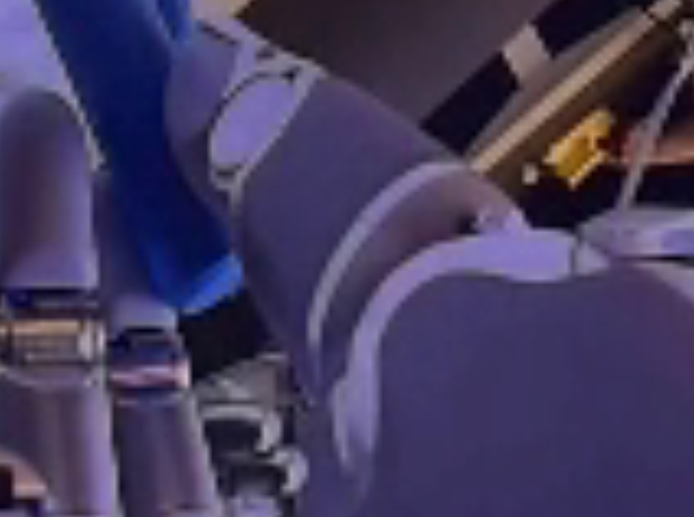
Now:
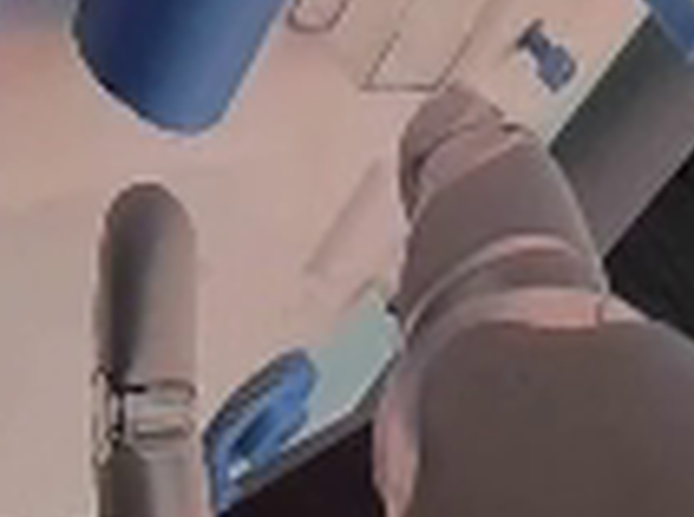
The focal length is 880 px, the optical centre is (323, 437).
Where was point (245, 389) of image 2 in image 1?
out of view
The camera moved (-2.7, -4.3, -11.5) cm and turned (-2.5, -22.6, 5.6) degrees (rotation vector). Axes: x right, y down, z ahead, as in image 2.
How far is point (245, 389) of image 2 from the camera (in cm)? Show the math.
Match in image 1: out of view, so can't triangulate
Depth: about 37.3 cm
